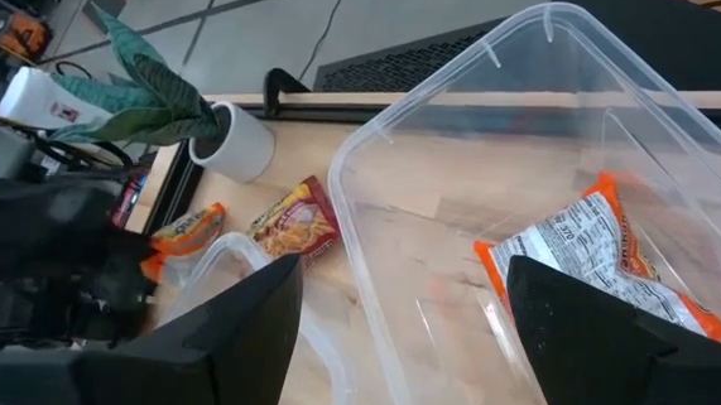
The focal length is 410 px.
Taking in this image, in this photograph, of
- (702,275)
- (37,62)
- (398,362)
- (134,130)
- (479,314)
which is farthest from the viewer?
(37,62)

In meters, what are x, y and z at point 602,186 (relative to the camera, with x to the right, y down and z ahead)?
(0.192, -0.013, 0.319)

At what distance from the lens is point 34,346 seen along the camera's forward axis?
0.539m

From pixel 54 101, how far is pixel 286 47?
2.344 m

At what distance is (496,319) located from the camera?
13.65 inches

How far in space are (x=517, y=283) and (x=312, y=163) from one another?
1.536 feet

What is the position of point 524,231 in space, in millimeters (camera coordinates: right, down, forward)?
(132, 23, 328)

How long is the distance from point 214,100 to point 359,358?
51.4 centimetres

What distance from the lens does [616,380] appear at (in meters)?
0.065

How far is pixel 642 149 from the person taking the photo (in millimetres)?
251

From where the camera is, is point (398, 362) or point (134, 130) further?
point (134, 130)

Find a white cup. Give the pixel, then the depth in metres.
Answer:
(240, 144), 0.564 metres

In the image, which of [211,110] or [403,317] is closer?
[403,317]

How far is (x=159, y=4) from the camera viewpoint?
4.144 meters

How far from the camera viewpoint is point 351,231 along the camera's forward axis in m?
0.270

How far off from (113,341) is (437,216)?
1.750ft

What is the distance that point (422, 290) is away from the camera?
0.395 metres

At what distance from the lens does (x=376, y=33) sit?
2048 millimetres
